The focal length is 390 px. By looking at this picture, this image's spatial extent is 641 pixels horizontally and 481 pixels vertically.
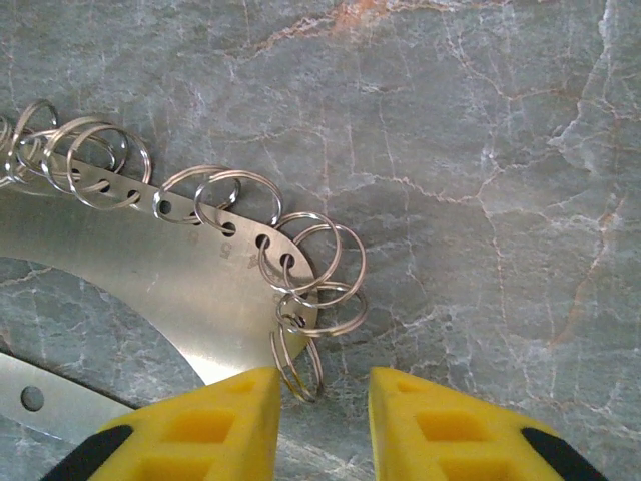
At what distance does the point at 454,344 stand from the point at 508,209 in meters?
0.038

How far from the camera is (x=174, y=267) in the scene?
113 mm

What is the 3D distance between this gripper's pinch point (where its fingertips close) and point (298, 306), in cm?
2.4

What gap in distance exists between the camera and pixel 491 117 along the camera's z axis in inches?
4.01

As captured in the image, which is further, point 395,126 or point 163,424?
point 395,126

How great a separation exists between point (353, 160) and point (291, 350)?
0.055m

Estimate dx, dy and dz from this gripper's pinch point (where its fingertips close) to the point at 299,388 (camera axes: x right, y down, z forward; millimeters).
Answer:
(-7, 7, 17)

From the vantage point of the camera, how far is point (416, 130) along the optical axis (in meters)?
0.104

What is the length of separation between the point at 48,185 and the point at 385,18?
110 millimetres

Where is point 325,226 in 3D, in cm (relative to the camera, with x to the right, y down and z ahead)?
(0.0, -0.3, 10.8)

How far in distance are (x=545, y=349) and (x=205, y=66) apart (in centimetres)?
12.1

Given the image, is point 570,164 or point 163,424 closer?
point 163,424

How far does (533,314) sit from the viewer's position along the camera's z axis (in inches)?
4.01

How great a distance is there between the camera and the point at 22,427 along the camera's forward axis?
0.122m

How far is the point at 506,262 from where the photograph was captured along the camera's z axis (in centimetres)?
10.2

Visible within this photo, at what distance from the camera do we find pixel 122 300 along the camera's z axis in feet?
0.380

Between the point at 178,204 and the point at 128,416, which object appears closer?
the point at 128,416

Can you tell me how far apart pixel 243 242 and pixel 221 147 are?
0.028 metres

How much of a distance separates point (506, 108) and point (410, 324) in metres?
0.062

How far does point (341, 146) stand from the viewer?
0.107m

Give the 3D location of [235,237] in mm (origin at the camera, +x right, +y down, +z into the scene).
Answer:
(-25, 0, 110)

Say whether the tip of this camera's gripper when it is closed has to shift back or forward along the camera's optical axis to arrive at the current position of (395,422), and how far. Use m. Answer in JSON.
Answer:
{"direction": "back", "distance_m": 0.027}

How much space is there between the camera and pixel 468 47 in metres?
0.102

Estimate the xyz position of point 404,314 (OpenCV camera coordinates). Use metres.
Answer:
(0.022, 0.021, 0.106)

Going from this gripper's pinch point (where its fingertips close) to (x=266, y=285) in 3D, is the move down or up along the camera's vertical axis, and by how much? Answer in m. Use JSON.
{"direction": "up", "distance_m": 0.022}
